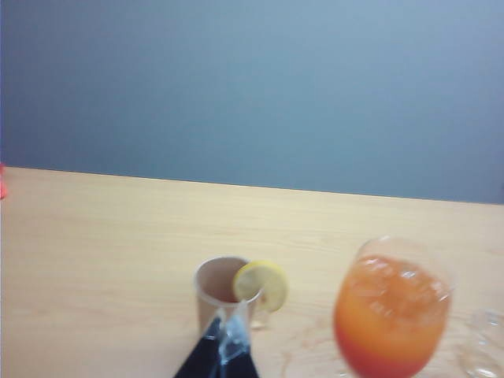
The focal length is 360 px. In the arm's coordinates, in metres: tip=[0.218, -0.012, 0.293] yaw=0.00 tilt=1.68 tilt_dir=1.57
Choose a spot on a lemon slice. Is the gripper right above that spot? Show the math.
Lemon slice: pixel (262, 283)
Where the gripper would land: below the picture
Error right in the picture ≈ 0.021 m
Error up in the picture ≈ 0.231 m
Picture right, in the arm's axes = (cos(yaw), sin(yaw)) = (cos(0.00), sin(0.00)) = (1.000, 0.000)
Picture up, in the arm's axes = (-sin(yaw), cos(yaw)) = (0.000, 1.000)
Move = error right × picture right + error up × picture up = 0.021 × (1.000, 0.000) + 0.231 × (0.000, 1.000) = (0.021, 0.231) m
Goal = tip + move = (0.218, -0.012) + (0.021, 0.231) = (0.239, 0.219) m
Distance to move = √(0.021² + 0.231²) = 0.232 m
Lined up (within 0.02 m)? 0.232 ≥ 0.02, so no
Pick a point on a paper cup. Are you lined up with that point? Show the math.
Paper cup: pixel (216, 287)
Where the gripper would land: below the picture
Error right in the picture ≈ -0.029 m
Error up in the picture ≈ 0.261 m
Picture right, in the arm's axes = (cos(yaw), sin(yaw)) = (cos(0.00), sin(0.00)) = (1.000, 0.000)
Picture up, in the arm's axes = (-sin(yaw), cos(yaw)) = (0.000, 1.000)
Move = error right × picture right + error up × picture up = -0.029 × (1.000, 0.000) + 0.261 × (0.000, 1.000) = (-0.029, 0.261) m
Goal = tip + move = (0.218, -0.012) + (-0.029, 0.261) = (0.189, 0.249) m
Distance to move = √((-0.029)² + 0.261²) = 0.263 m
Lined up (within 0.02 m)? 0.263 ≥ 0.02, so no
